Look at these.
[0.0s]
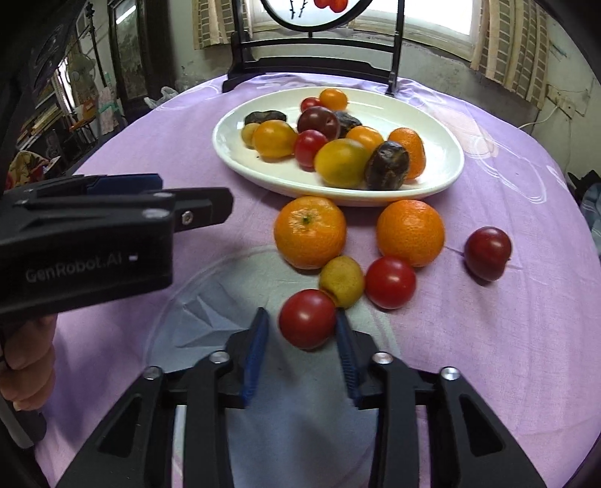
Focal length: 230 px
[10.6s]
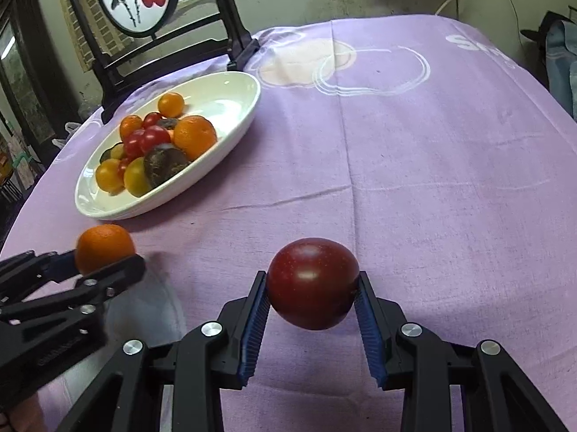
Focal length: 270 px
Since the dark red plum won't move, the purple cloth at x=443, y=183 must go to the left in the image to meet it.
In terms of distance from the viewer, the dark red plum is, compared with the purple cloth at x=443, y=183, closer.
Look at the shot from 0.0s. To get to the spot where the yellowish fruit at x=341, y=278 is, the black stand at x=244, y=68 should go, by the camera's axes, 153 mm right, 450 mm down and 282 mm back.
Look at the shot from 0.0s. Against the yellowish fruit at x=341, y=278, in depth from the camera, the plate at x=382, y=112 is farther.
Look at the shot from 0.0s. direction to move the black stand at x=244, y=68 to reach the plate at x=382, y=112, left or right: right
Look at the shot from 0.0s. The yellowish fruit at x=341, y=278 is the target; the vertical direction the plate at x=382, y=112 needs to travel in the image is down.
